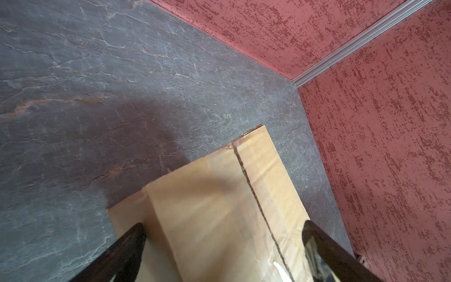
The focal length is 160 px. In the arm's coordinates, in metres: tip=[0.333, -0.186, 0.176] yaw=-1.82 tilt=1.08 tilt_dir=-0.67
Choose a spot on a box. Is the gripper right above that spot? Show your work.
Box: at (220, 195)
Where the gripper would land: (219, 231)
Offset right in the image: about -0.001 m
Offset up in the image: about 0.019 m
Image right, in the arm's axes = (cos(yaw), sin(yaw)) = (cos(-1.82), sin(-1.82)) = (-0.247, -0.969)
Image up, in the arm's axes = (-sin(yaw), cos(yaw)) = (0.969, -0.247)
Move = offset right * image right + offset up * image up = -0.001 * (-0.247, -0.969) + 0.019 * (0.969, -0.247) = (0.019, -0.004) m
Goal = tip + move = (0.333, -0.186) + (0.019, -0.004) = (0.352, -0.190) m
Distance to move = sqrt(0.019^2 + (-0.004)^2) = 0.019 m
Lined up (within 0.02 m)? 0.019 < 0.02, so yes
